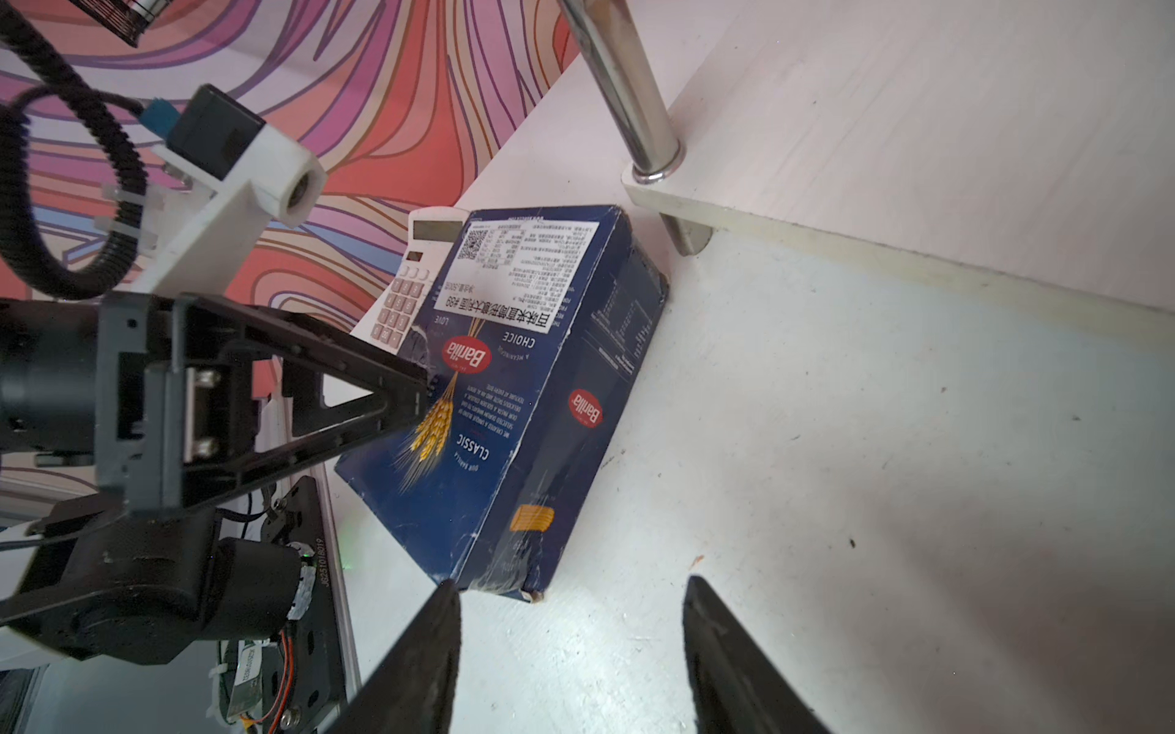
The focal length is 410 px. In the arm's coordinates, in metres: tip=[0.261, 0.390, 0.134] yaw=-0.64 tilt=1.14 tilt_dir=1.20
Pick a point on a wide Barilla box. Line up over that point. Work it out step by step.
Wide Barilla box: pixel (528, 337)
Going straight down, the gripper lands at: (706, 634)
Gap right in the picture ≈ -0.053 m
Gap up in the picture ≈ 0.123 m
Picture right, in the arm's axes = (cos(yaw), sin(yaw)) = (cos(-0.64), sin(-0.64)) = (0.802, -0.597)
Picture up, in the arm's axes = (-sin(yaw), cos(yaw)) = (0.597, 0.802)
Move = gap right * picture right + gap up * picture up = -0.053 * (0.802, -0.597) + 0.123 * (0.597, 0.802) = (0.031, 0.130) m
Target = tip + move = (0.261, 0.390) + (0.031, 0.130) = (0.292, 0.520) m
Length of the move = sqrt(0.031^2 + 0.130^2) = 0.134 m
Lined up before the move (within 0.02 m)? 0.134 >= 0.02, so no
